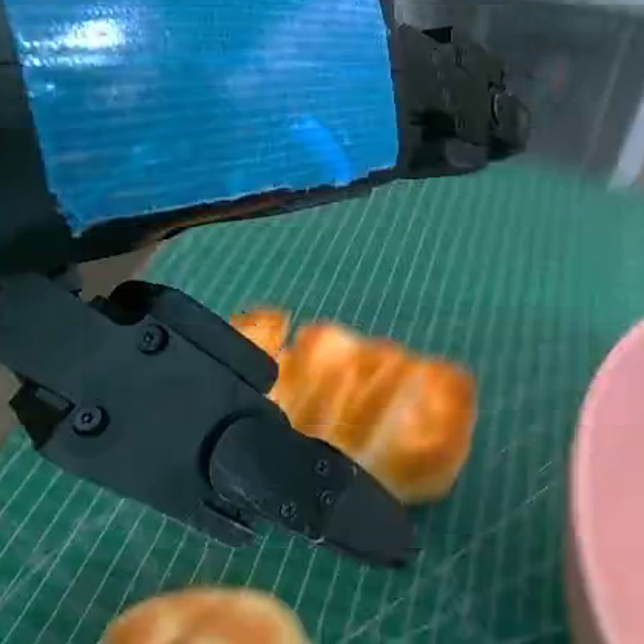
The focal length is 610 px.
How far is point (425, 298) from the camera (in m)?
0.328
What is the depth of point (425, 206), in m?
0.387
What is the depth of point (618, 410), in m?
0.186
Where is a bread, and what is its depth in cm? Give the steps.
Position in the image: (198, 616)
Edges: (119, 617), (295, 617)
Size in the image = 295 − 119 = 176 px
Physical size ≈ 5.0 cm
Depth = focal length × physical size ÷ size in the image = 610 × 5.0 ÷ 176 = 17.3 cm
